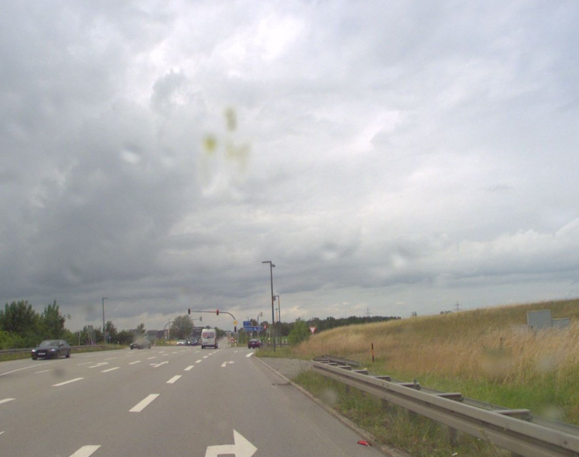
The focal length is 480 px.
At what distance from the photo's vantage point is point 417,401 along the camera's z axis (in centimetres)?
601

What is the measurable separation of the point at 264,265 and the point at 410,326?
60.5 feet

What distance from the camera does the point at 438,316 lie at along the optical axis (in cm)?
4989

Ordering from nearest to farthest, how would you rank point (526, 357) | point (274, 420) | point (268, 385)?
point (274, 420) → point (526, 357) → point (268, 385)

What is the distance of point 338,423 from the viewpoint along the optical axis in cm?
803

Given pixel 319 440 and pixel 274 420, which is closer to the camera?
pixel 319 440

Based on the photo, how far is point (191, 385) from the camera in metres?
14.7

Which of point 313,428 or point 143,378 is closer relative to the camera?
point 313,428

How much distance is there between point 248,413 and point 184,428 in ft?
6.33

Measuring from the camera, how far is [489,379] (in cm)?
1087

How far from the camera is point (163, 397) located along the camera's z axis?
11641mm

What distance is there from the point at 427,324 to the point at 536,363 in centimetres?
3797

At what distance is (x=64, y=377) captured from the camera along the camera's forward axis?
59.3ft

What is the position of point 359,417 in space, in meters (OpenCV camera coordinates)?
(1.19, 3.20, 8.09)

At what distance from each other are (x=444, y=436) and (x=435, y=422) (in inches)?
33.4

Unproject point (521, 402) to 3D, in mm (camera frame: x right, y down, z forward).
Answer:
(3608, 2719, 7787)

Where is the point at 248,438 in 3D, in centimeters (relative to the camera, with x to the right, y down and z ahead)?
(-62, 312, 684)

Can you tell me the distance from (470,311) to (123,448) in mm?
51600

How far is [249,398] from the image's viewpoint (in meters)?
11.5

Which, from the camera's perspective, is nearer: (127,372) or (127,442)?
(127,442)

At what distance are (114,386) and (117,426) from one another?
7.15 metres

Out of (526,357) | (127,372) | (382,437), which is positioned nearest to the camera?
(382,437)

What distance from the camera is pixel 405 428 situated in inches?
268
